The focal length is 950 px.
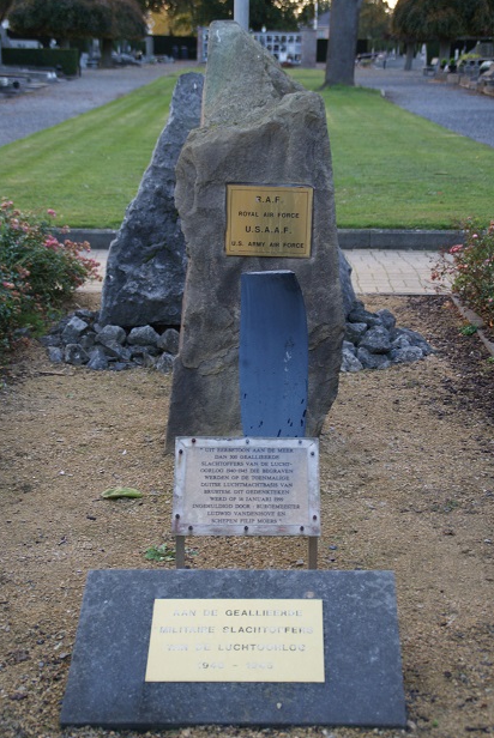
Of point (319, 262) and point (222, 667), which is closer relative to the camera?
point (222, 667)

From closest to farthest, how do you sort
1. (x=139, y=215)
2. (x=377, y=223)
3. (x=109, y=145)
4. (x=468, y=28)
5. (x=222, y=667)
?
(x=222, y=667) < (x=139, y=215) < (x=377, y=223) < (x=109, y=145) < (x=468, y=28)

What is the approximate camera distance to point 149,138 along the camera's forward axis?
18.6m

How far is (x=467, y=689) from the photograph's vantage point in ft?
10.5

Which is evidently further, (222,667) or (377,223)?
(377,223)

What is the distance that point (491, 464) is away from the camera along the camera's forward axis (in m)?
4.96

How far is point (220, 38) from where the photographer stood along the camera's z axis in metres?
4.92

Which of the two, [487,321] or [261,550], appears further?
[487,321]

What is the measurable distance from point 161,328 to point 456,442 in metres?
2.54

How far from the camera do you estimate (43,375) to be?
6282mm

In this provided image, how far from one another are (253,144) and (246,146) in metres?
0.04

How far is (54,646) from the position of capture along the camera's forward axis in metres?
3.43

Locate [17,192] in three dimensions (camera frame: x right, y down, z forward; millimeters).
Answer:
(-2994, -2306, 12315)

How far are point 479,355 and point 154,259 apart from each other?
2.42m

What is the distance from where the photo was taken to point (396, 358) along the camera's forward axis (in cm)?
662

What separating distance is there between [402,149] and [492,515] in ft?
45.9

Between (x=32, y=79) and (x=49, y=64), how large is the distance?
4610mm

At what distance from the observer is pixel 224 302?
481 centimetres

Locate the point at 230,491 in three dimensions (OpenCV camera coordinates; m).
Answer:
(-0.06, 0.43, 3.32)

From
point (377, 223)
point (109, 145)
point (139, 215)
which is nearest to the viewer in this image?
point (139, 215)

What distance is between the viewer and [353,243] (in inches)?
403

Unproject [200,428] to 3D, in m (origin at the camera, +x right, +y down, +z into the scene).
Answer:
(-0.25, 0.32, 5.04)

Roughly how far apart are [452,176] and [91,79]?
91.2ft
